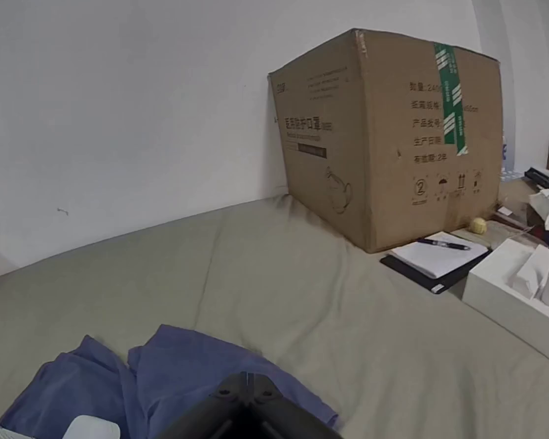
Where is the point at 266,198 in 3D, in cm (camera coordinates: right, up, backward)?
(-3.2, 8.7, -116.3)

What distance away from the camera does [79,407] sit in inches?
10.84

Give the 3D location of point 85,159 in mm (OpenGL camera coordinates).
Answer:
(-718, 257, -911)

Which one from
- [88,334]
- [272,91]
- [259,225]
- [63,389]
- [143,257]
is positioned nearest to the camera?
[63,389]

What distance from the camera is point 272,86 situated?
3.417ft

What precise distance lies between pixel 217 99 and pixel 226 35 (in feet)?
0.868

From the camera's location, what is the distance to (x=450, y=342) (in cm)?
35.9

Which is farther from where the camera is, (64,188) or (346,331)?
(64,188)

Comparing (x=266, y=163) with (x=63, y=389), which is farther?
(x=266, y=163)

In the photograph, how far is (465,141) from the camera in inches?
24.72

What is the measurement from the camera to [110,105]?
884 mm

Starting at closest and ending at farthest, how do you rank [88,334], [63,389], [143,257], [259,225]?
[63,389] → [88,334] → [143,257] → [259,225]

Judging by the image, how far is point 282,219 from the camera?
0.910 metres

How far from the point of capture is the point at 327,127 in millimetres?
719

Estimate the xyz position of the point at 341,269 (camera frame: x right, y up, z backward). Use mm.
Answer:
(145, -105, -590)

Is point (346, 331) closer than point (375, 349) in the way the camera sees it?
No

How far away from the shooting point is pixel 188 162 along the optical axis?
3.442ft

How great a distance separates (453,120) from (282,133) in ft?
2.127

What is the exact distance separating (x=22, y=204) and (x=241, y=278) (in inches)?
40.47

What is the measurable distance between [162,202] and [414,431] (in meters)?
1.075

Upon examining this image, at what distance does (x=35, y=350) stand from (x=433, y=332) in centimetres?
78.4

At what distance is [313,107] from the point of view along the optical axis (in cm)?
76.5

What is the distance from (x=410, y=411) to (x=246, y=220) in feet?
2.506
